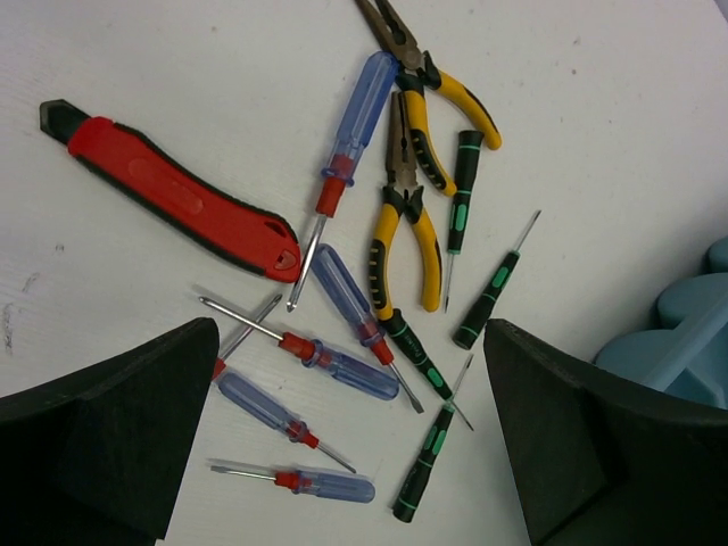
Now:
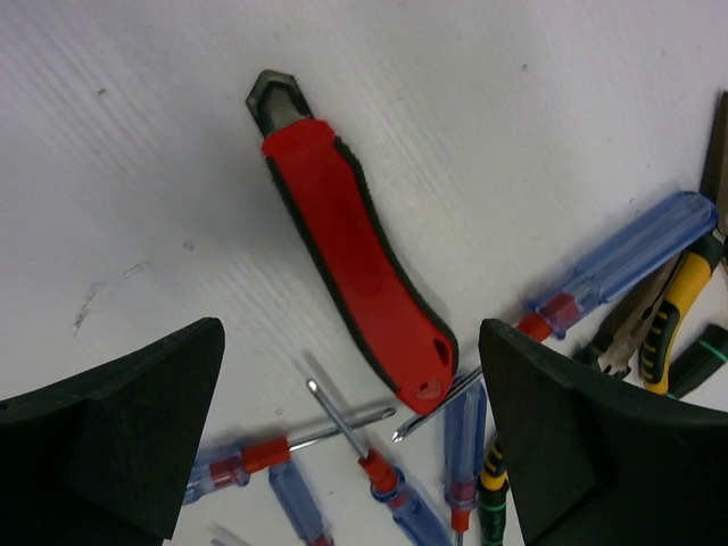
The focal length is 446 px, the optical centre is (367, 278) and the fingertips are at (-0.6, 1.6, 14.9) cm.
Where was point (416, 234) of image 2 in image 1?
[214, 165]
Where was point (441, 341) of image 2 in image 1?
[271, 222]
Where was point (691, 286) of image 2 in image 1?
[418, 111]
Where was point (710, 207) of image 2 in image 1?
[388, 56]
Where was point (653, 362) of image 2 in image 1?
[433, 173]
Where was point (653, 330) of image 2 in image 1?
[417, 152]
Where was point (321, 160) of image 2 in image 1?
[113, 141]
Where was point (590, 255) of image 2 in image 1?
[342, 125]
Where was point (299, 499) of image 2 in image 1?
[254, 398]
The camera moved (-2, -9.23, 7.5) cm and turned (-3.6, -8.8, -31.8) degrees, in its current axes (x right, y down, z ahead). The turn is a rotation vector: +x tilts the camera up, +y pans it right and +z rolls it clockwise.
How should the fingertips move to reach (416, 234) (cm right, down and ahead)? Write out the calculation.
Match in image 1: (214, 165)
Lens distortion: small
Corrected for the turn = (214, 165) rotated by (3.6, 8.8, 31.8) degrees = (370, 94)
Parallax in y = 94 - 234 = -140 px
Pixels from centre = 94 - 278 = -184 px
Depth = (focal length × move down - pixels from centre × move ahead) / parallax = (446 × (-9.23) - (-184) × 7.5) / (-140) = (-4116.58 - (-1380)) / (-140) = -2736.58 / (-140) = 19.5 cm
Right of the camera = (x - centre x) × depth / focal length = (416 - 367) × 19.5 / 446 = 2.1 cm
Down from the camera = (y - centre y) × depth / focal length = (234 - 278) × 19.5 / 446 = -1.9 cm
Offset = (right, down, depth) - fingertips = (2.1, -1.9, 19.5) - (-0.6, 1.6, 14.9) = (2.7, -3.5, 4.6) cm
If I closed now, would that point be between the fingertips? no
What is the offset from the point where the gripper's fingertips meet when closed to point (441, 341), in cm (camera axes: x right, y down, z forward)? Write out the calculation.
Match in image 1: (271, 222)
Lens distortion: small
Corrected for the turn = (271, 222) rotated by (3.6, 8.8, 31.8) degrees = (388, 172)
Parallax in y = 172 - 341 = -169 px
Pixels from centre = 172 - 278 = -106 px
Depth = (focal length × move down - pixels from centre × move ahead) / parallax = (446 × (-9.23) - (-106) × 7.5) / (-169) = (-4116.58 - (-795)) / (-169) = -3321.58 / (-169) = 19.7 cm
Right of the camera = (x - centre x) × depth / focal length = (441 - 367) × 19.7 / 446 = 3.3 cm
Down from the camera = (y - centre y) × depth / focal length = (341 - 278) × 19.7 / 446 = 2.8 cm
Offset = (right, down, depth) - fingertips = (3.3, 2.8, 19.7) - (-0.6, 1.6, 14.9) = (3.9, 1.2, 4.8) cm
If I closed now, would that point be between the fingertips? no
